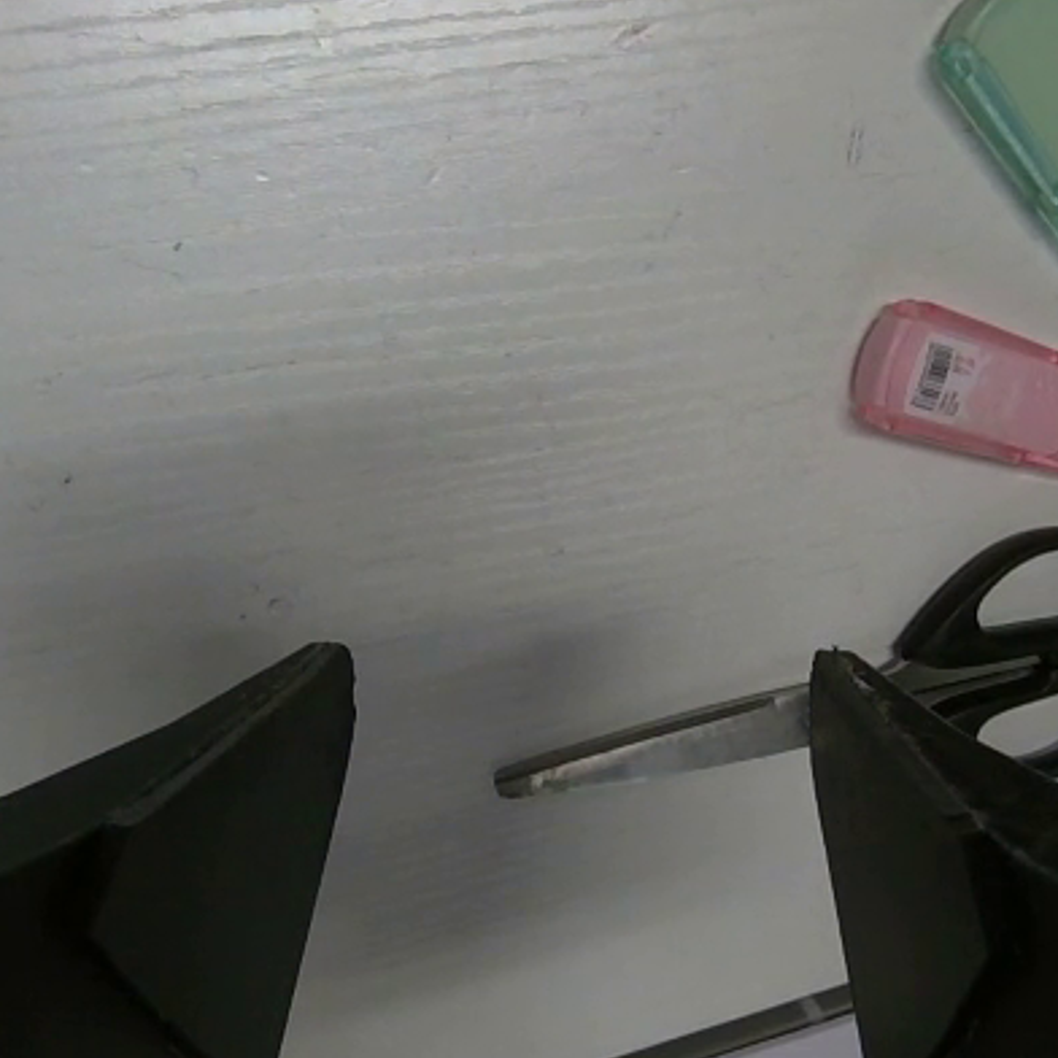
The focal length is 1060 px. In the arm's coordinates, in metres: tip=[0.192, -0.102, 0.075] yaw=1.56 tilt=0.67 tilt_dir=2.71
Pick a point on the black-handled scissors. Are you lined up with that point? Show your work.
Black-handled scissors: pixel (999, 649)
Going straight down, the gripper lands at: (486, 550)
Error right in the image ≈ 0.116 m
Error up in the image ≈ -0.031 m
Image right, in the arm's axes = (cos(yaw), sin(yaw)) = (cos(1.56), sin(1.56)) = (0.011, 1.000)
Image up, in the arm's axes = (-sin(yaw), cos(yaw)) = (-1.000, 0.011)
Move = error right × image right + error up × image up = 0.116 × (0.011, 1.000) + (-0.031) × (-1.000, 0.011) = (0.032, 0.116) m
Goal = tip + move = (0.192, -0.102) + (0.032, 0.116) = (0.224, 0.014) m
Length of the move = √(0.032² + 0.116²) = 0.120 m
Lined up (within 0.02 m)? 0.120 ≥ 0.02, so no
